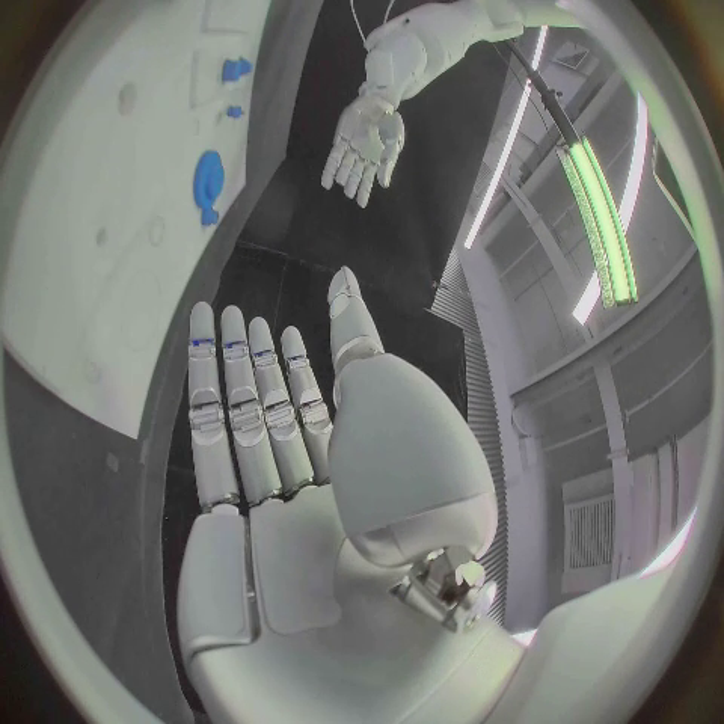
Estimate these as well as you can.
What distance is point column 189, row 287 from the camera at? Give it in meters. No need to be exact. I'd estimate 0.23 meters.
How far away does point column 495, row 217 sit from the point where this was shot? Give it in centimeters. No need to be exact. I'd say 205 centimeters.
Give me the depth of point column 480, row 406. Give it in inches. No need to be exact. 47 inches, roughly.
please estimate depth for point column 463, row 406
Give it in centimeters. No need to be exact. Looks like 105 centimeters.
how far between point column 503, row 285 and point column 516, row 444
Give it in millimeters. About 1690 millimeters.
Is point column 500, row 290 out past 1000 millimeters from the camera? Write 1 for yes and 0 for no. 1
